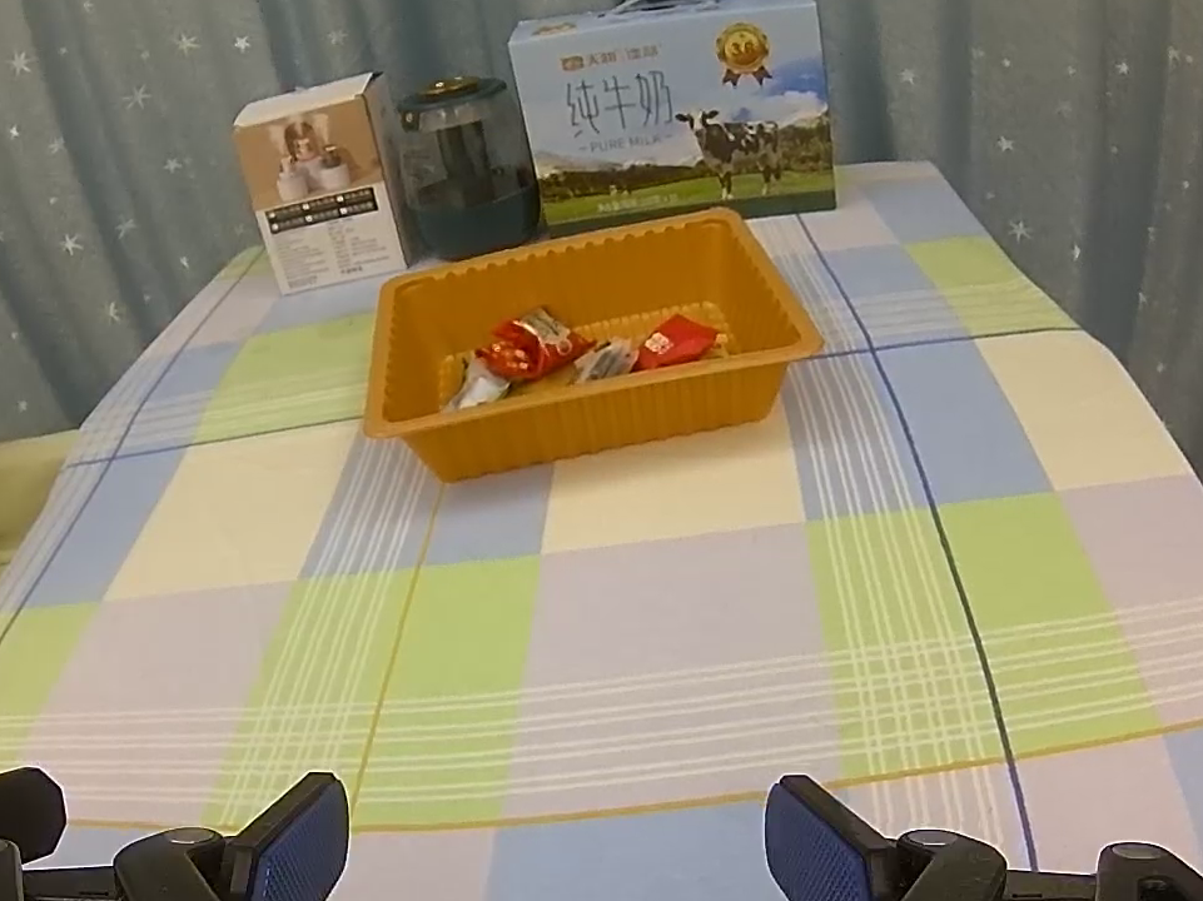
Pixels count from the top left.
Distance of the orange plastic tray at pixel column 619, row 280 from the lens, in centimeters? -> 67.5 centimeters
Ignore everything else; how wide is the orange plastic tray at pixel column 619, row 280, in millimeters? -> 271 millimeters
